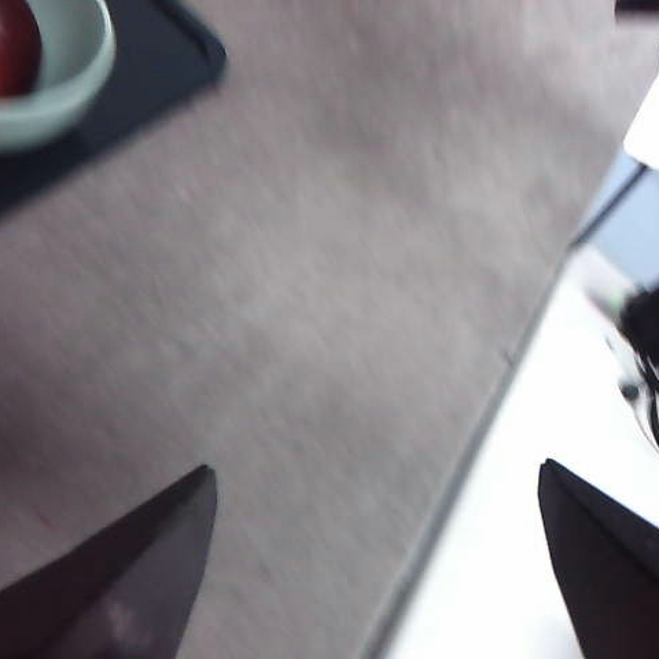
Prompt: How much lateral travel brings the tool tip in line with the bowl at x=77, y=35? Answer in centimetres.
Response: left: 15.2 centimetres

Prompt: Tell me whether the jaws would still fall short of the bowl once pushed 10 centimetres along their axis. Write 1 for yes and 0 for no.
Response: 1

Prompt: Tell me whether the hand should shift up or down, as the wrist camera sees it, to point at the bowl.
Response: up

